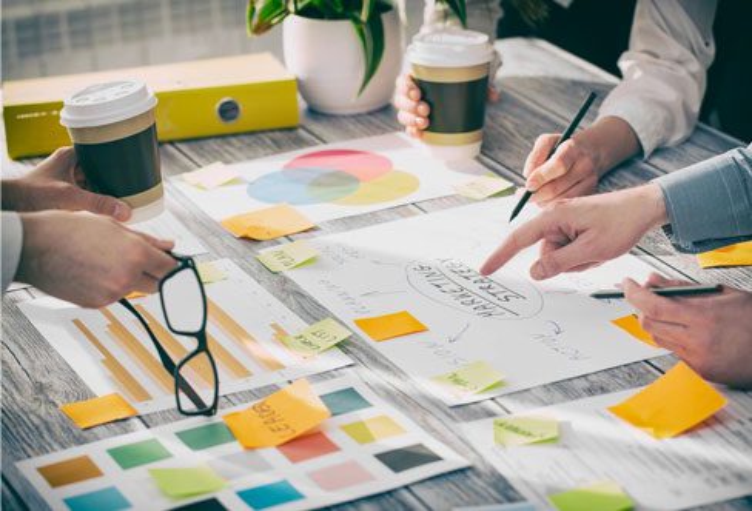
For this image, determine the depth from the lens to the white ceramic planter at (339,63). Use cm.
It's about 180.0 cm away.
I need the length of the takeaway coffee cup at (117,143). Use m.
It comes to about 0.125 m.
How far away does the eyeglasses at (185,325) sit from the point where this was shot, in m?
1.417 m, roughly.
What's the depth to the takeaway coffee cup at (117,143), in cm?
Depth: 148.8 cm.
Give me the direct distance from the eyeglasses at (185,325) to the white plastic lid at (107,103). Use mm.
Straight line: 207 mm.
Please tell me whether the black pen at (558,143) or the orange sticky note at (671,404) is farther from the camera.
The black pen lies farther out.
